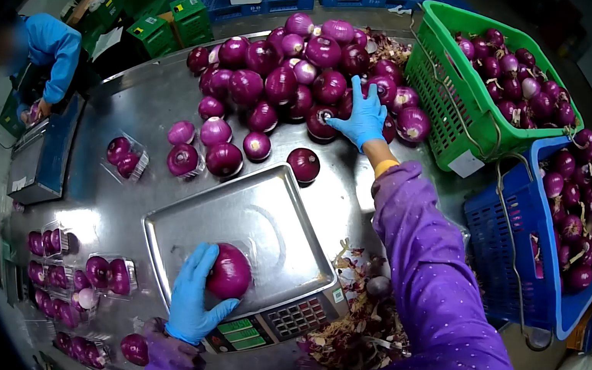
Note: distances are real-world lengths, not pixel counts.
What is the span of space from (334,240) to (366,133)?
25.0cm

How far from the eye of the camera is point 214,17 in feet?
6.563

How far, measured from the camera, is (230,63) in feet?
1.786

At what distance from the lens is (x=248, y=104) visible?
0.527m

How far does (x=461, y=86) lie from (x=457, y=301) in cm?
41.6

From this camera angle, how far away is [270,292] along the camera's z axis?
0.384 meters

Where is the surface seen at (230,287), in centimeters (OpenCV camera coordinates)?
(-10.3, 15.5, 32.7)

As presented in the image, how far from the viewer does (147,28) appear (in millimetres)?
1099

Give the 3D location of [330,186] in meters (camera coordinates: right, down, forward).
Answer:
(0.082, 0.004, 0.566)

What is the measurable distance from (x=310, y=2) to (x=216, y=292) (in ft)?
8.581

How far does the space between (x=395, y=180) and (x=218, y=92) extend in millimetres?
468

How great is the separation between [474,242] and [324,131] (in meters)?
0.502

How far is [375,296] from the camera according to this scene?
17.55 inches

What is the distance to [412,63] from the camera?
560mm

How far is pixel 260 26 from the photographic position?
5.855 feet

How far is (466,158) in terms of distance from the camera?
0.408m

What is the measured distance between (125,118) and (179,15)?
3.114 ft

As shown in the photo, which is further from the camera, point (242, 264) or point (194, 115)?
point (194, 115)

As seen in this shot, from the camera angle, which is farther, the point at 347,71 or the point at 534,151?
the point at 347,71

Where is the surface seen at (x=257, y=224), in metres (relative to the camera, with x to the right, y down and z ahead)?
(-0.071, 0.073, 0.425)
